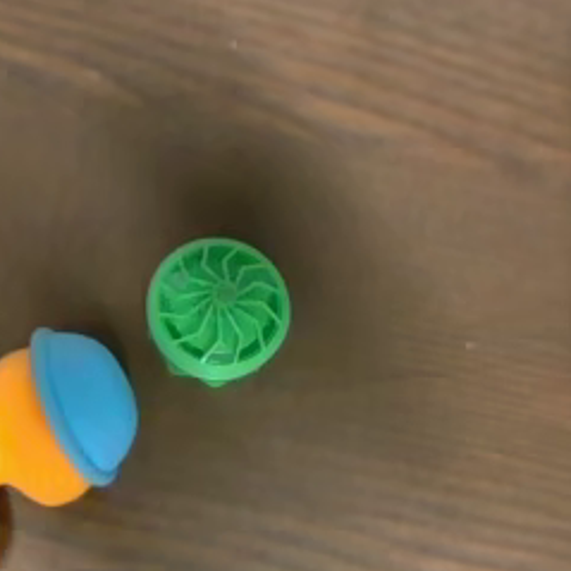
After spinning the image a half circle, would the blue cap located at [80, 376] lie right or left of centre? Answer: right
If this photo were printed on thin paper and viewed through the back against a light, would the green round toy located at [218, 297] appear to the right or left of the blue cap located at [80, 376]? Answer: left
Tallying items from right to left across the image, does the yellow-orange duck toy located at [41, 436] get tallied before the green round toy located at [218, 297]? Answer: no
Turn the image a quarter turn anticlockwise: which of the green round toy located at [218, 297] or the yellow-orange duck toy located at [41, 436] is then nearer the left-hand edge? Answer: the green round toy
